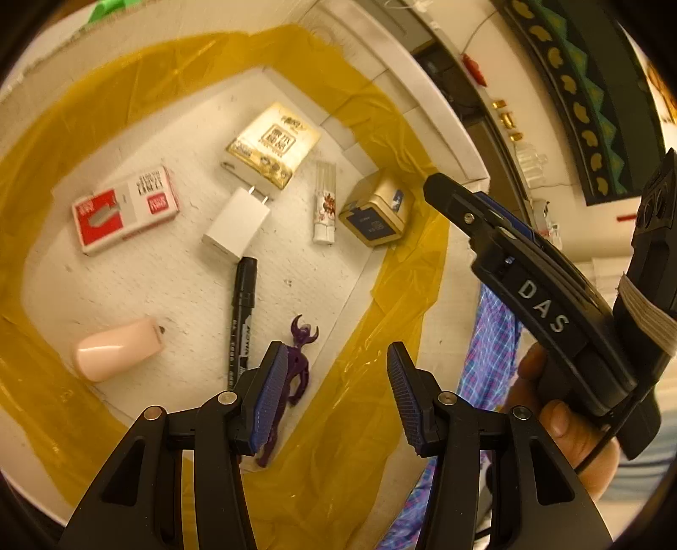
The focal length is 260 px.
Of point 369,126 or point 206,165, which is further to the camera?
point 369,126

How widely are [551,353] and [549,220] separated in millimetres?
1996

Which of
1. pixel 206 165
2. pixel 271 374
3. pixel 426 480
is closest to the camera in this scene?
pixel 271 374

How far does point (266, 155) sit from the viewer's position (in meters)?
0.169

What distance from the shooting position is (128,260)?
0.422 ft

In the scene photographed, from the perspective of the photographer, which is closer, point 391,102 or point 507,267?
point 507,267

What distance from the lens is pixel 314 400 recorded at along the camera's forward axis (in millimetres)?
179

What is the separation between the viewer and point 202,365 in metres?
0.153

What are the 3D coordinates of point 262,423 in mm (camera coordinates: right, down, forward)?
(-24, 47, 74)

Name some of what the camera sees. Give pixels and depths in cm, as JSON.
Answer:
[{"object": "red carton", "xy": [125, 212], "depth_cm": 11.7}]

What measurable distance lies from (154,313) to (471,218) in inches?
7.35

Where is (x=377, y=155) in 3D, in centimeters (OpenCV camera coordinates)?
(4.1, -12.2, 23.2)

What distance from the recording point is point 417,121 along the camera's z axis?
0.185m

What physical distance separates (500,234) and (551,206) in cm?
199.8

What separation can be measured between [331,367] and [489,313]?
1.340ft

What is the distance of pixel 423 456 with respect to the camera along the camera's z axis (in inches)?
2.41

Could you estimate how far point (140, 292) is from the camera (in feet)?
0.436

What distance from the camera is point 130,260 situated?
130 millimetres
